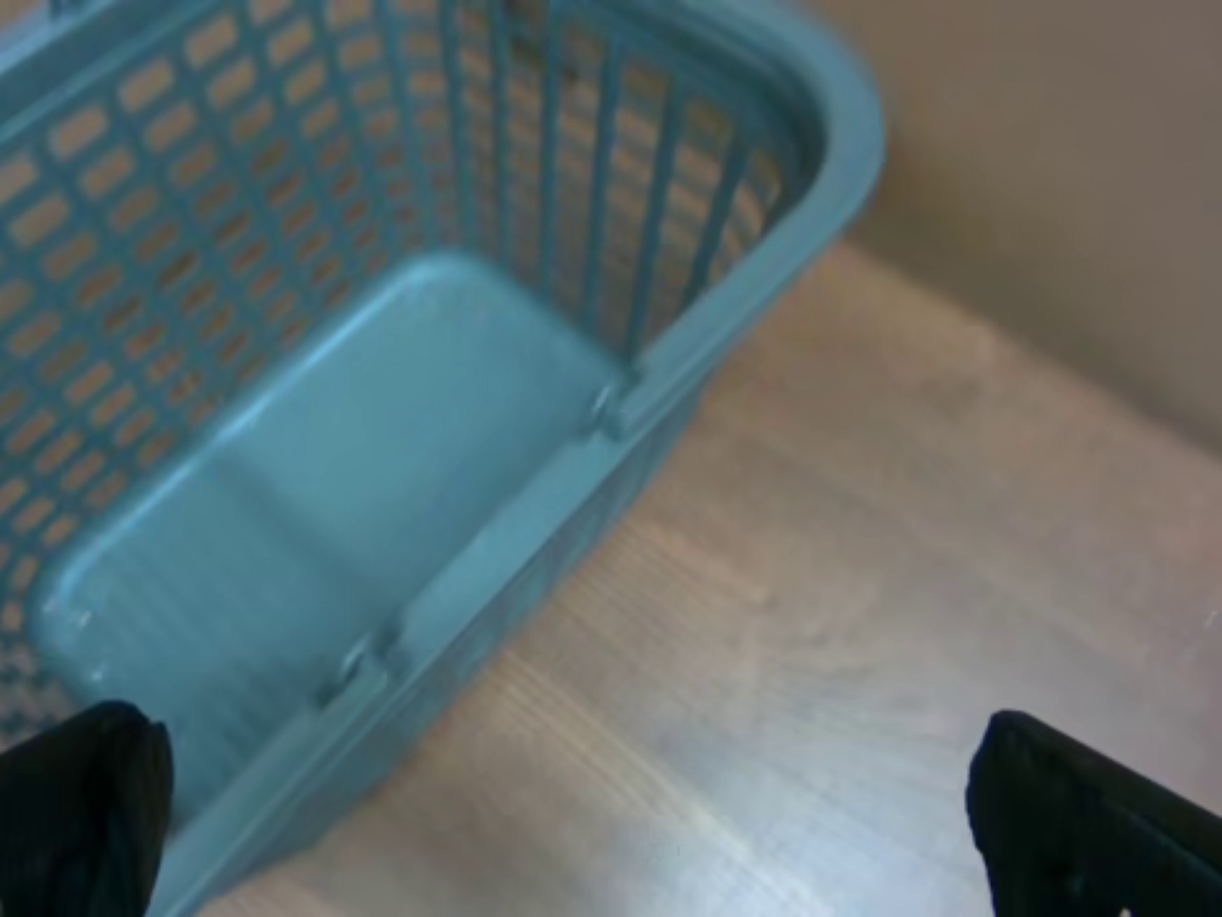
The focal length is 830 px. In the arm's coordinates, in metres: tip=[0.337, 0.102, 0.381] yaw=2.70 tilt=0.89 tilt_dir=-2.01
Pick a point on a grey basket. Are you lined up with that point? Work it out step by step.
Grey basket: at (248, 306)
Going straight down, the gripper lands at: (546, 825)
Offset right in the image ≈ -0.180 m
Offset up in the image ≈ 0.278 m
Image right, in the arm's axes = (cos(yaw), sin(yaw)) = (cos(2.70), sin(2.70)) = (-0.904, 0.427)
Image up, in the arm's axes = (-sin(yaw), cos(yaw)) = (-0.427, -0.904)
Move = offset right · image right + offset up · image up = -0.180 · (-0.904, 0.427) + 0.278 · (-0.427, -0.904) = (0.044, -0.328) m
Goal = tip + move = (0.337, 0.102) + (0.044, -0.328) = (0.381, -0.226) m
Length of the move = √(0.044² + (-0.328)²) = 0.331 m
Lined up (within 0.02 m)? 0.331 ≥ 0.02, so no
